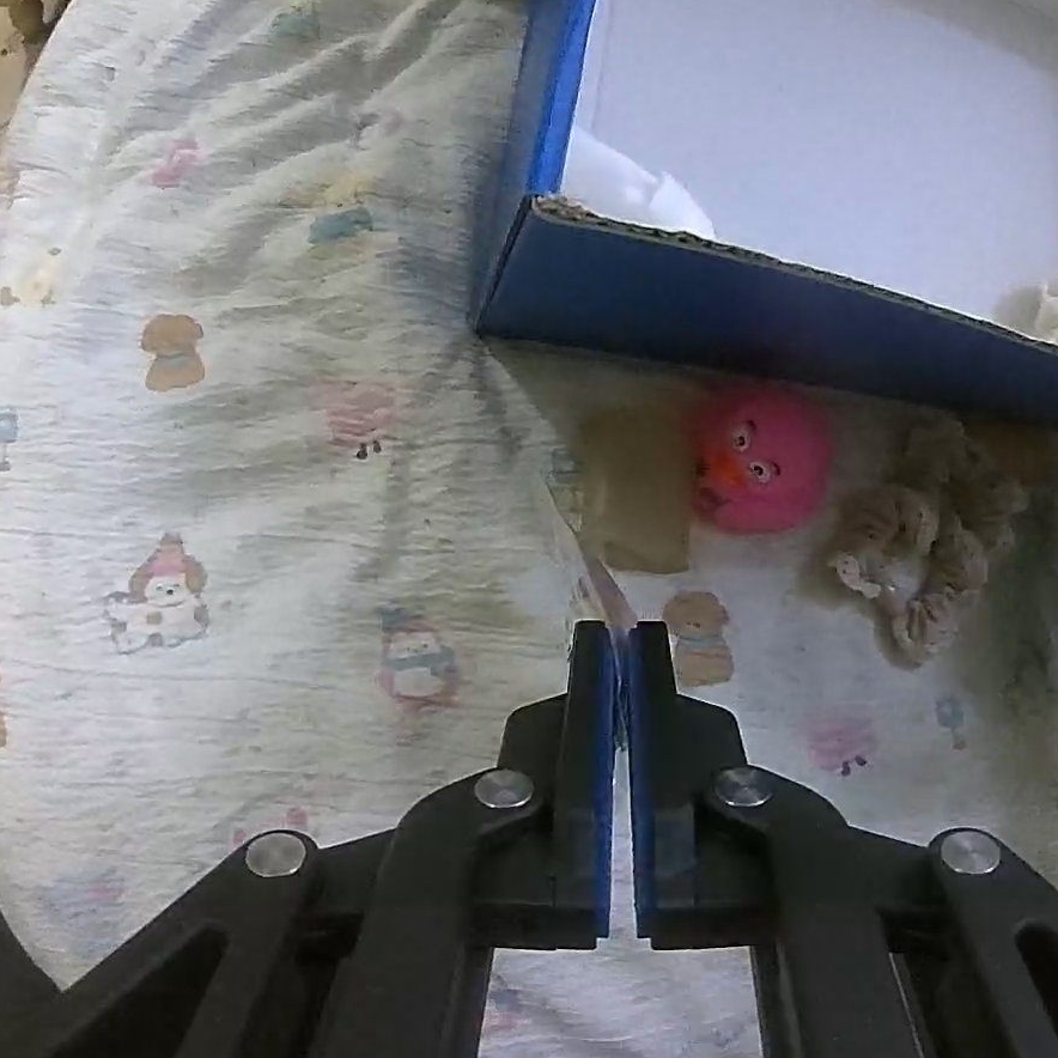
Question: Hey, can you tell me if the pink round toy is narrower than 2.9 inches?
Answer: yes

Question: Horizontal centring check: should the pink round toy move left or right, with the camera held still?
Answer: left

